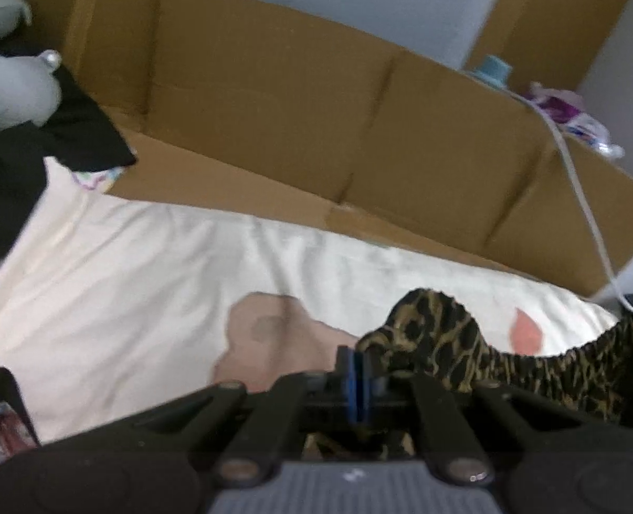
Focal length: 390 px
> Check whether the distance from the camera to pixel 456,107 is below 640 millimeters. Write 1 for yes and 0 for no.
1
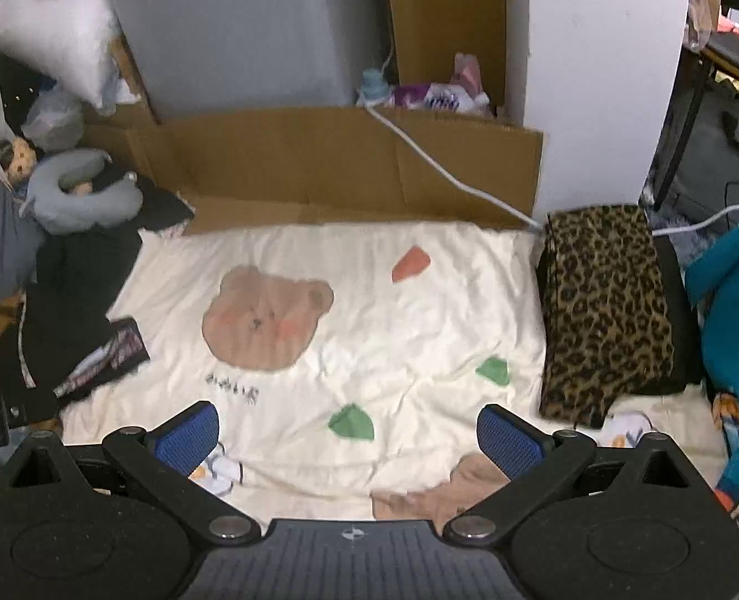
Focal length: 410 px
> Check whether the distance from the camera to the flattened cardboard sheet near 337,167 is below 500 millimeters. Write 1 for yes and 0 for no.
0
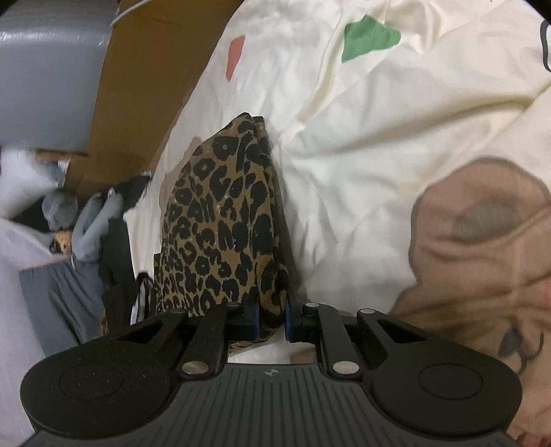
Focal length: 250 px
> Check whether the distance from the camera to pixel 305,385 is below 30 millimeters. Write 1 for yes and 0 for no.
0
